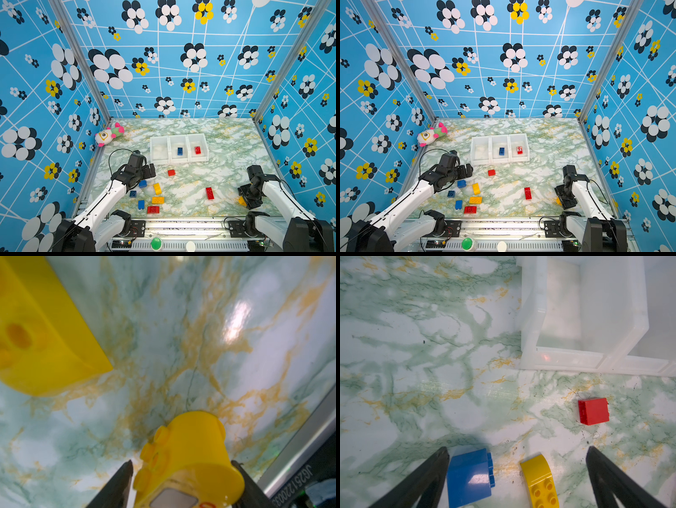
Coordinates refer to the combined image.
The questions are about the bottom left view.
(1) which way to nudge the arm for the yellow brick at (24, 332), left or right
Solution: left
